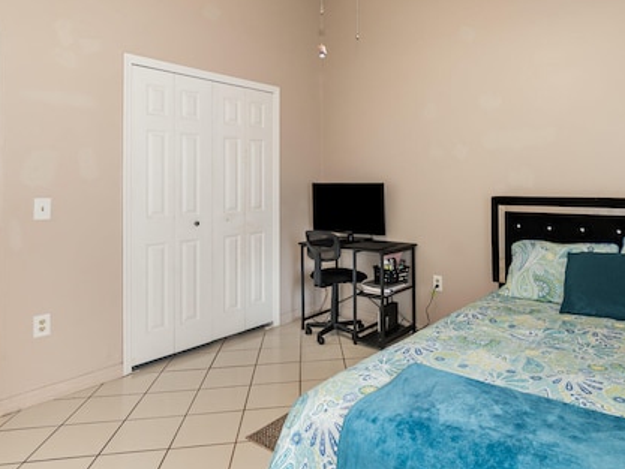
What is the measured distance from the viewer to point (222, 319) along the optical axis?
3.83 metres

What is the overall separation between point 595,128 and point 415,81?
1435 mm

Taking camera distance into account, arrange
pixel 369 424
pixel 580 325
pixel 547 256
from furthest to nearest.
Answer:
1. pixel 547 256
2. pixel 580 325
3. pixel 369 424

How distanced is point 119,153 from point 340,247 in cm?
165

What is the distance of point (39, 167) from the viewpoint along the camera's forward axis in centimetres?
285

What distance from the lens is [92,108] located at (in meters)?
3.04

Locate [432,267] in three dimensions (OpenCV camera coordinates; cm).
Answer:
(98, 27, 375)

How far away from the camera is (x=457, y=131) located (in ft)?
11.5

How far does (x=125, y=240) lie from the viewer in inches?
128

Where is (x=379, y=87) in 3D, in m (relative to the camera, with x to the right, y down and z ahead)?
(0.58, -1.25, 3.96)

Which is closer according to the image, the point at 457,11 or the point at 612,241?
the point at 612,241

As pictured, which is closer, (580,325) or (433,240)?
(580,325)

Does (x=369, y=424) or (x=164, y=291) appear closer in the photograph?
(x=369, y=424)

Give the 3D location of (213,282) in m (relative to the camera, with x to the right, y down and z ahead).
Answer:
(-0.72, 0.36, 3.76)

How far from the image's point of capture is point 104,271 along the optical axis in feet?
10.4

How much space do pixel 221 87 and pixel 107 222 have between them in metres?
1.29

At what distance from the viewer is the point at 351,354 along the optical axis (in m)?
3.49

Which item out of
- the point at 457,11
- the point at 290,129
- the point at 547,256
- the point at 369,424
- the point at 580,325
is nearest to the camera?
the point at 369,424

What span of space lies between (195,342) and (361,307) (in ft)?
4.70

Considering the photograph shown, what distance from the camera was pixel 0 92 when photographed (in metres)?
2.69

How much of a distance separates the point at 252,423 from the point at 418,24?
3104 millimetres

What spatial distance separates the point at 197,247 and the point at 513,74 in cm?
262

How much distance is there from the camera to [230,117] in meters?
3.76
